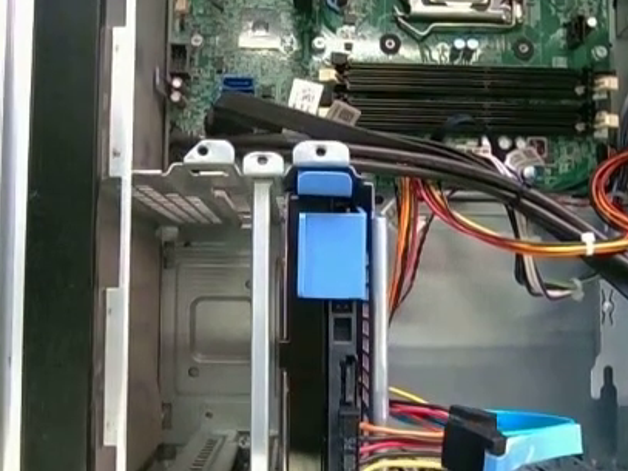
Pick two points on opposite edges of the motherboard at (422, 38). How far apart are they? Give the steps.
Real size: about 24.4 cm
Endpoints: (170, 38), (608, 38)
Apparent size = 608 - 170 = 438 px
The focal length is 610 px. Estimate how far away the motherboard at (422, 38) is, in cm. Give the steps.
Distance from the camera = focal length * real size / apparent size = 610 * 24.4 / 438 = 34.0 cm
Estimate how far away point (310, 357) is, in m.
0.19
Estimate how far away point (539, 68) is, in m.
0.33
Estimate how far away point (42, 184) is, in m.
0.17
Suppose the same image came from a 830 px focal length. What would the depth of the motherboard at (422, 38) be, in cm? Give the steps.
Distance from the camera = focal length * real size / apparent size = 830 * 24.4 / 438 = 46.2 cm
